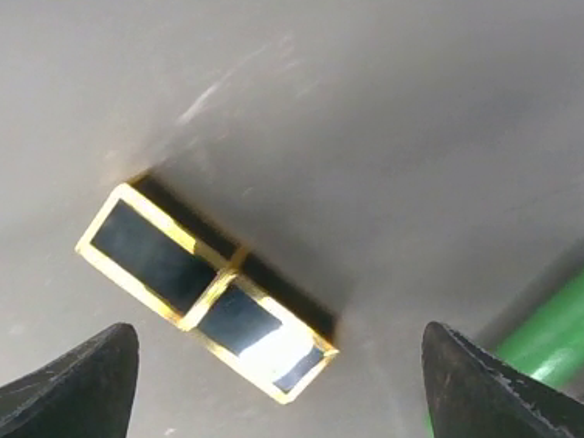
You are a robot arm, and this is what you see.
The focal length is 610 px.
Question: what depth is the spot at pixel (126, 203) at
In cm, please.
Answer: Approx. 16.5 cm.

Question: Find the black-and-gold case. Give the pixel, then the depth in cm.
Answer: (209, 294), 16.6 cm

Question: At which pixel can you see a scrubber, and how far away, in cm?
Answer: I can't spot any scrubber.

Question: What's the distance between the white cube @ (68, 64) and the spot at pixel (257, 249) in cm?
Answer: I can't see the white cube here.

